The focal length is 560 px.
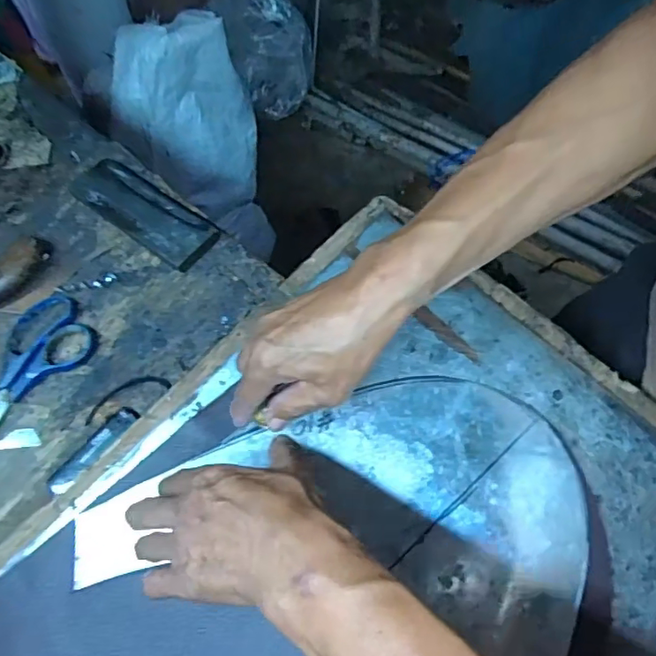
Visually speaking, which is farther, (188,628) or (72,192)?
(72,192)

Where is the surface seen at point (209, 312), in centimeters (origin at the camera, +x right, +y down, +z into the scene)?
(-10.4, -1.3, 49.5)

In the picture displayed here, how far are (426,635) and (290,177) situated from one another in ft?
4.841

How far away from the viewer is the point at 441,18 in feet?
5.139

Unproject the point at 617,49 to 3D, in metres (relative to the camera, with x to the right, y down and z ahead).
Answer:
(0.159, -0.153, 0.304)

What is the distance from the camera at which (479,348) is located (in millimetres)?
437

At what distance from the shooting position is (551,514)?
15.26 inches

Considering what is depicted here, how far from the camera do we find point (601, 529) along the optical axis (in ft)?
1.282

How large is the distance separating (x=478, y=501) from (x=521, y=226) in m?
0.195

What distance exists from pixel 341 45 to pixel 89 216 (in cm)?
135.5

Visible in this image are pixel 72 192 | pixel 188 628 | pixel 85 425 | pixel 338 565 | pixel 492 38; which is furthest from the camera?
pixel 492 38

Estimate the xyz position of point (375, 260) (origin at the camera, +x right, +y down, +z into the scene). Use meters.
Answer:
(0.029, -0.041, 0.336)

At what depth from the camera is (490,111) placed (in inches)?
62.77

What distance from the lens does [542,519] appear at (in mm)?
387

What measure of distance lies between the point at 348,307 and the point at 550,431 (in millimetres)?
192

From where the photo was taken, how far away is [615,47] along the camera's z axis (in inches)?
12.00

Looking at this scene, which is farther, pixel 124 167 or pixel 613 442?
pixel 124 167

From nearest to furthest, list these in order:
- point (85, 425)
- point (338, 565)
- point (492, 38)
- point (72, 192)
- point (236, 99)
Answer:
point (338, 565)
point (85, 425)
point (72, 192)
point (236, 99)
point (492, 38)

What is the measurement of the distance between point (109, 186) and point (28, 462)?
259 mm

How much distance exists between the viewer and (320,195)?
1.601 m

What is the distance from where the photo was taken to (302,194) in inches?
62.57

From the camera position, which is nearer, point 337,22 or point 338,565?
point 338,565

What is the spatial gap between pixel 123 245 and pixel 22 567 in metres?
0.278
